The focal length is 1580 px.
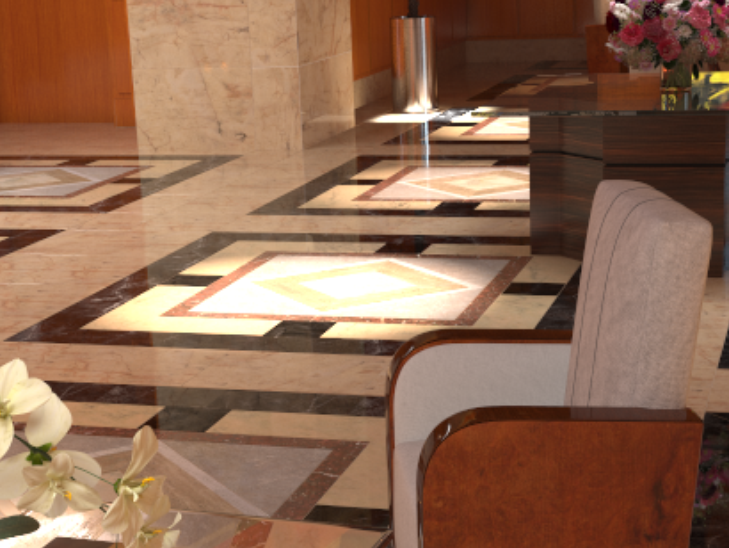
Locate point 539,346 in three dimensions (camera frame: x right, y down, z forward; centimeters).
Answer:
(41, 17, 372)

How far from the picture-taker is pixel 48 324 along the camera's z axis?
654cm

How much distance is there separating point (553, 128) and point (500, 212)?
1341 mm

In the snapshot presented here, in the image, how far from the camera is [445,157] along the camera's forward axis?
1079 centimetres

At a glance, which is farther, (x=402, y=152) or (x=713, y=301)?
(x=402, y=152)

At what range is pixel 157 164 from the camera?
11.0m

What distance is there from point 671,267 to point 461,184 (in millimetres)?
6530

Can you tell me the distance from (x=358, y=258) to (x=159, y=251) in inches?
42.4

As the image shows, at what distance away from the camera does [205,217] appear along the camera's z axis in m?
8.87

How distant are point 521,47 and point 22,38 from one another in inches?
247

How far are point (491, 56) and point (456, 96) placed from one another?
3.60m

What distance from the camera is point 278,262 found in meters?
7.59

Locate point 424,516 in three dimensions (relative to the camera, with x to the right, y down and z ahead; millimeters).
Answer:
(118, 484, 3123)

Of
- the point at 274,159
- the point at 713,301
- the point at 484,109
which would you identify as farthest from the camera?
the point at 274,159

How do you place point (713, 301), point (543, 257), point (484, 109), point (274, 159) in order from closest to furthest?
point (713, 301) < point (484, 109) < point (543, 257) < point (274, 159)

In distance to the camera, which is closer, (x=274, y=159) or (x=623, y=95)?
(x=623, y=95)

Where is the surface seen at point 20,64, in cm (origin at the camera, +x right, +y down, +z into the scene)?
(-301, -182, 1379)

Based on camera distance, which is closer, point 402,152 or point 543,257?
point 543,257

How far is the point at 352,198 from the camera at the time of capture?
9309 mm

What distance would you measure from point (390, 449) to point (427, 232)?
4485mm

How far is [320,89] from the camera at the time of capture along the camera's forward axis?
11830mm

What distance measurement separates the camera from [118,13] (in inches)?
513

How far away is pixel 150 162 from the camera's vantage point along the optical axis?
11.1 meters
